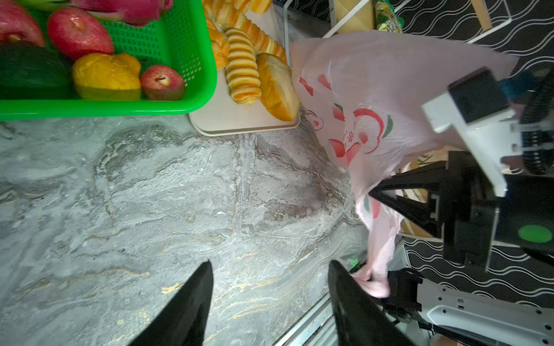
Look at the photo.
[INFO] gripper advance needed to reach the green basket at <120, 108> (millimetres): 154
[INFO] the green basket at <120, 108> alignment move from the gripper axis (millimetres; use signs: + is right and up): -163, 42
